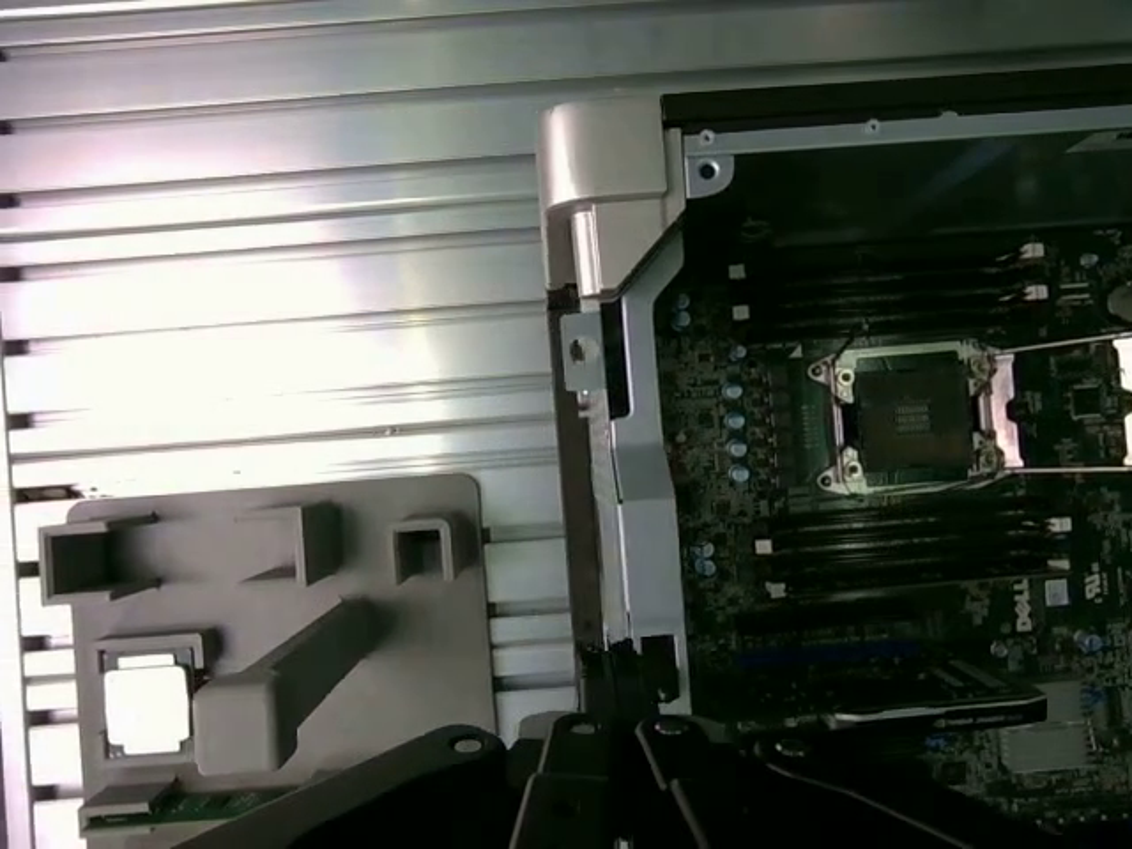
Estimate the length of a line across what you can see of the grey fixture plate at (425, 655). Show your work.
True span ≈ 21.8 cm
Edges: (75, 677), (488, 647)
Span in pixels = √((488 - 75)² + (677 - 647)²) = 414 px
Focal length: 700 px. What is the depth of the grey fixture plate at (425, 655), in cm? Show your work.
Depth = focal length · true span / span in pixels = 700 · 21.8 / 414 = 36.9 cm
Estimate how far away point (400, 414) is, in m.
0.373
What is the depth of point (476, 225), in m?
0.373
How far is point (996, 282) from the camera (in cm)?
35.3
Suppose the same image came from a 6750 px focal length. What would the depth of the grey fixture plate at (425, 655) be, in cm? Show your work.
Depth = focal length · true span / span in pixels = 6750 · 21.8 / 414 = 355.4 cm
